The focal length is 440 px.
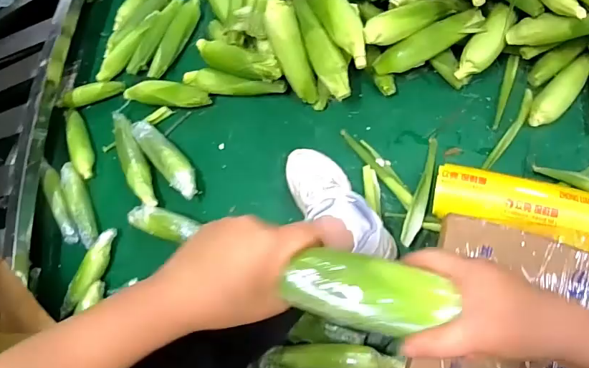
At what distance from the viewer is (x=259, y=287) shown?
1.053ft

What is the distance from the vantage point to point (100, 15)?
1.22 metres

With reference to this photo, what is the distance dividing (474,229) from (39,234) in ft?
3.40

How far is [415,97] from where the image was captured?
84.6 centimetres

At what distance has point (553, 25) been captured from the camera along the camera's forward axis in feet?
2.06

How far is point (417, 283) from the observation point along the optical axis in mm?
309

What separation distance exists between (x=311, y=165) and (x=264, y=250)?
47.5 cm

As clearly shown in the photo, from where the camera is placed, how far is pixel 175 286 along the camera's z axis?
0.971ft

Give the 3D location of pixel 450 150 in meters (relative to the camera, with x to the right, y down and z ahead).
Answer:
(0.291, -0.070, 0.798)

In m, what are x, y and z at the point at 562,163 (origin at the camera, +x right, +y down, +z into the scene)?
(0.504, -0.061, 0.730)

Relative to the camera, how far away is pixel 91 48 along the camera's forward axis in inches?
47.05

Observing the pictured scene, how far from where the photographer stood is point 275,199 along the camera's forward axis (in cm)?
86.8

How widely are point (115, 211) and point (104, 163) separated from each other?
136 millimetres

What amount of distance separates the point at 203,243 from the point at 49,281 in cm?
94.2

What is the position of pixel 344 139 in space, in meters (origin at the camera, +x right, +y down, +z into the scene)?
(0.097, -0.088, 0.859)

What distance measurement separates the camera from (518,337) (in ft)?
0.82
